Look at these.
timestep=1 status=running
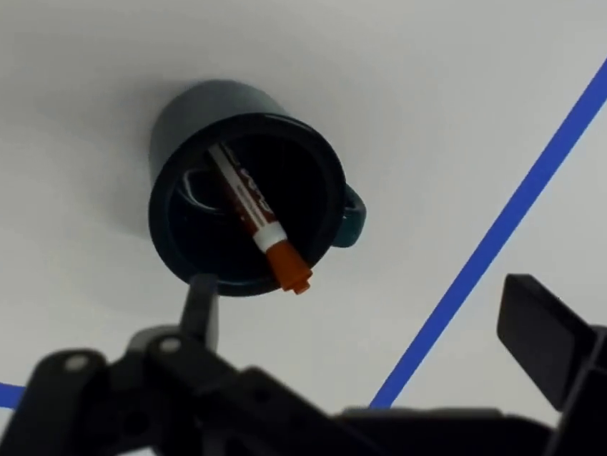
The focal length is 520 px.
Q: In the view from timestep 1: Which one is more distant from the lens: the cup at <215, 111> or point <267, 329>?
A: Point <267, 329>
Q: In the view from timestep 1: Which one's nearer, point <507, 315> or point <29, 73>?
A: Point <507, 315>
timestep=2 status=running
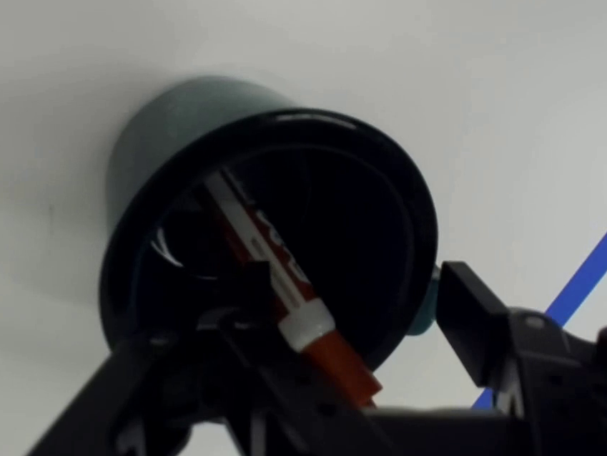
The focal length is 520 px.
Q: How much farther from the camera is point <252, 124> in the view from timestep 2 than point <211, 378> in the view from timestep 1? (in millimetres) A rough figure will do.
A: 42mm
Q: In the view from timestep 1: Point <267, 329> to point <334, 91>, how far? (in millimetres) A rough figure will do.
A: Around 199mm
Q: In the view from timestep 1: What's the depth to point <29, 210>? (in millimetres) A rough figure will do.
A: Around 323mm
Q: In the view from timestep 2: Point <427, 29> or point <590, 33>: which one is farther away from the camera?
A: Point <590, 33>
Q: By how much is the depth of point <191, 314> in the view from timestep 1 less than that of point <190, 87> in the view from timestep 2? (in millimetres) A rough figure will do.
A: 78mm
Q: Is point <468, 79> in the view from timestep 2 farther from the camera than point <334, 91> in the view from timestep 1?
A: No
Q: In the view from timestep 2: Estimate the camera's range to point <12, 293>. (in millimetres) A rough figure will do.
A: Around 217mm
